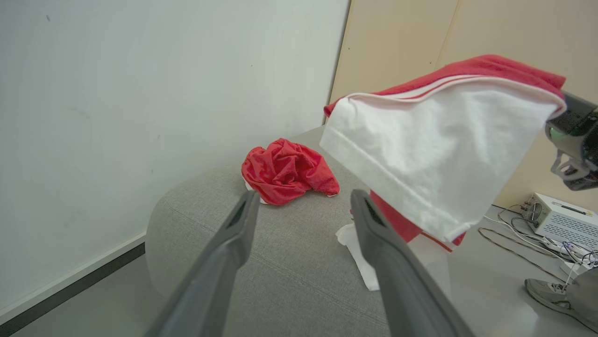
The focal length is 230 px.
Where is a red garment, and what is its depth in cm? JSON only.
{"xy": [285, 170], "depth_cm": 39.1}
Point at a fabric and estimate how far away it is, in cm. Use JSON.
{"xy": [432, 137], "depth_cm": 14.8}
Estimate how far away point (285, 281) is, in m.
0.323
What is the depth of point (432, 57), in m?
1.199
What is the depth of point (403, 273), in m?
0.067
